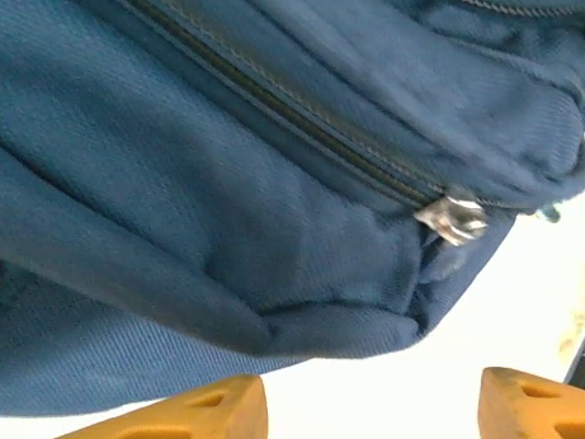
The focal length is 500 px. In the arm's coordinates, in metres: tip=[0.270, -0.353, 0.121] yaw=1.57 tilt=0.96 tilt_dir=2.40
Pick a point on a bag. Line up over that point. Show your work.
Bag: pixel (260, 132)
Spot straight below the gripper: (158, 351)
Offset right in the image ≈ -0.028 m, after correcting for the viewing angle (in raw pixels, the point is right of the landing spot)
Offset up in the image ≈ 0.044 m
Image right, in the arm's axes = (cos(yaw), sin(yaw)) = (cos(1.57), sin(1.57)) = (0.001, 1.000)
Image up, in the arm's axes = (-sin(yaw), cos(yaw)) = (-1.000, 0.001)
Move = offset right × image right + offset up × image up = -0.028 × (0.001, 1.000) + 0.044 × (-1.000, 0.001) = (-0.044, -0.028) m
Target = tip + move = (0.270, -0.353) + (-0.044, -0.028) = (0.226, -0.381) m
Distance to move = √((-0.044)² + (-0.028)²) = 0.052 m
Lined up already (within 0.02 m)? 0.052 ≥ 0.02, so no
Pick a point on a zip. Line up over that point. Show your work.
Zip: pixel (509, 10)
Spot straight below the gripper: (158, 351)
Offset right in the image ≈ 0.003 m
Offset up in the image ≈ 0.067 m
Image right, in the arm's axes = (cos(yaw), sin(yaw)) = (cos(1.57), sin(1.57)) = (0.001, 1.000)
Image up, in the arm's axes = (-sin(yaw), cos(yaw)) = (-1.000, 0.001)
Move = offset right × image right + offset up × image up = 0.003 × (0.001, 1.000) + 0.067 × (-1.000, 0.001) = (-0.067, 0.003) m
Target = tip + move = (0.270, -0.353) + (-0.067, 0.003) = (0.203, -0.350) m
Distance to move = √((-0.067)² + 0.003²) = 0.067 m
Lined up already (within 0.02 m)? 0.067 ≥ 0.02, so no
